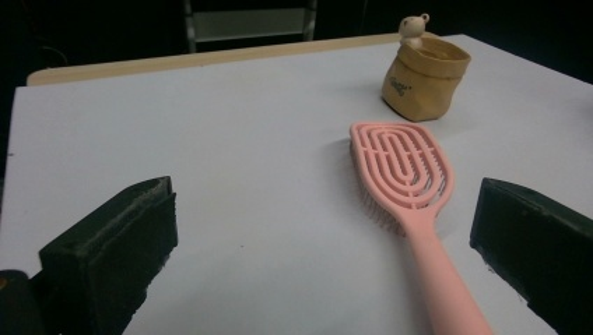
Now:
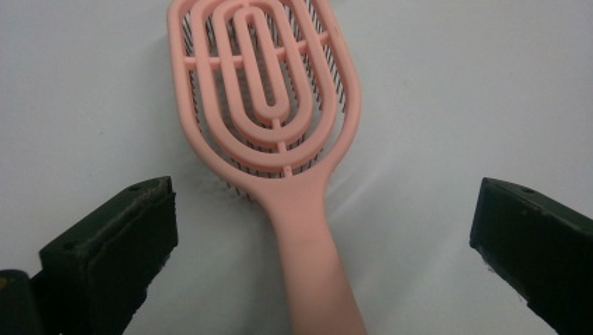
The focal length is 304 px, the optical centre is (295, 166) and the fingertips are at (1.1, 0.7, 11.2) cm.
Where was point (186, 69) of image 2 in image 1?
[363, 152]
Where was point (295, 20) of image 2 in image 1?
[415, 141]
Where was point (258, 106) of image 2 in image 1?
[398, 174]
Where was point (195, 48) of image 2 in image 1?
[365, 144]
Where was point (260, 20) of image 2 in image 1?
[396, 139]
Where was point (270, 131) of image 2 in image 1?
[404, 186]
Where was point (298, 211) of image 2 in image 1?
[421, 225]
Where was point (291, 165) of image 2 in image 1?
[415, 204]
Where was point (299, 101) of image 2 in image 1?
[419, 176]
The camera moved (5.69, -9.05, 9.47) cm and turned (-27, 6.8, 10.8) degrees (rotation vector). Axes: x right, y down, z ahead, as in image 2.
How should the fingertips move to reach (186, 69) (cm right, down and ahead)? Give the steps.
Same point in image 1: (363, 152)
Lens distortion: small
Without the rotation = (363, 152) rotated by (27, -6.8, -10.8) degrees = (314, -16)
Parallax in x = 314 - 186 = 128 px
Pixels from centre = 314 - 295 = 19 px
Depth = (focal length * move right - pixels from centre * move ahead) / parallax = (304 * 5.69 - 19 * 9.47) / 128 = (1729.76 - 179.93) / 128 = 1549.83 / 128 = 12.1 cm
Right of the camera = (x - centre x) * depth / focal length = (186 - 295) * 12.1 / 304 = -4.3 cm
Down from the camera = (y - centre y) * depth / focal length = (69 - 166) * 12.1 / 304 = -3.9 cm
Offset = (right, down, depth) - fingertips = (-4.3, -3.9, 12.1) - (1.1, 0.7, 11.2) = (-5.4, -4.6, 0.9) cm
Is that point where the fingertips would close? no
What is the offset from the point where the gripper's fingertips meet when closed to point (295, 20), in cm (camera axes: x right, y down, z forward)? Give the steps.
Same point in image 1: (415, 141)
Lens distortion: small
Without the rotation = (415, 141) rotated by (27, -6.8, -10.8) degrees = (370, -40)
Parallax in x = 370 - 295 = 75 px
Pixels from centre = 370 - 295 = 75 px
Depth = (focal length * move right - pixels from centre * move ahead) / parallax = (304 * 5.69 - 75 * 9.47) / 75 = (1729.76 - 710.25) / 75 = 1019.51 / 75 = 13.6 cm
Right of the camera = (x - centre x) * depth / focal length = (295 - 295) * 13.6 / 304 = 0.0 cm
Down from the camera = (y - centre y) * depth / focal length = (20 - 166) * 13.6 / 304 = -6.5 cm
Offset = (right, down, depth) - fingertips = (0.0, -6.5, 13.6) - (1.1, 0.7, 11.2) = (-1.1, -7.2, 2.4) cm
Is that point where the fingertips would close? no
